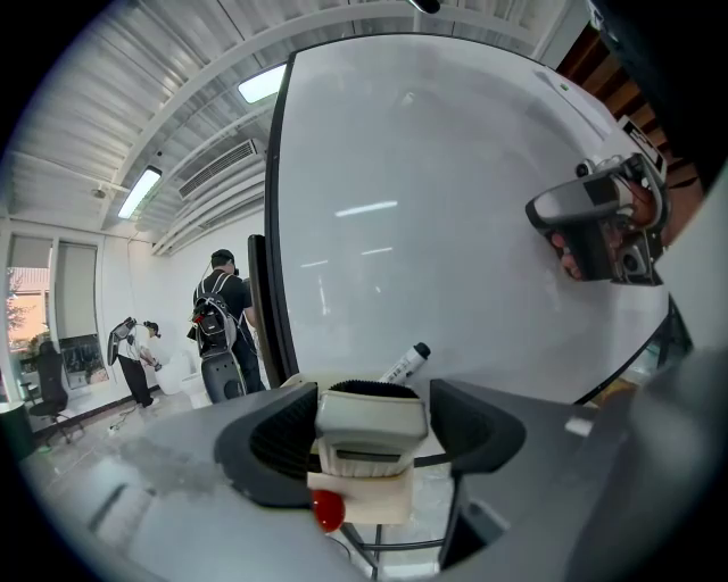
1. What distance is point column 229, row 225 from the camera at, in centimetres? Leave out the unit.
186.0
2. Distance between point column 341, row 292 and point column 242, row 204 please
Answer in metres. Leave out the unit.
2.439
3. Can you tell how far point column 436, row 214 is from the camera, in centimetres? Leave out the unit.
18.3
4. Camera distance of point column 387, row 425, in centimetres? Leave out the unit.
7.8
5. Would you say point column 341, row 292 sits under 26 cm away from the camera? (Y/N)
Y.
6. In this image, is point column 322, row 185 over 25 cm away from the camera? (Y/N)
N.
